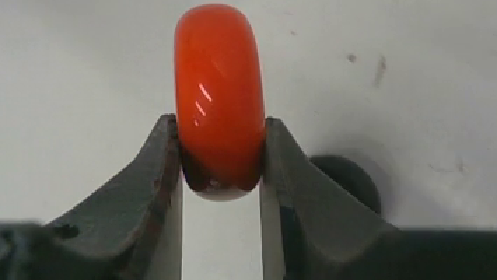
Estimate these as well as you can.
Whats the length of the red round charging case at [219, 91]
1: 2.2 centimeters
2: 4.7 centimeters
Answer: 2: 4.7 centimeters
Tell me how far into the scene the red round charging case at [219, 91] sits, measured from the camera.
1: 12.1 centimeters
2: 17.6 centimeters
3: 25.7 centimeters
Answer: 1: 12.1 centimeters
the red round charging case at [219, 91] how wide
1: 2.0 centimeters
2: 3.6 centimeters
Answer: 1: 2.0 centimeters
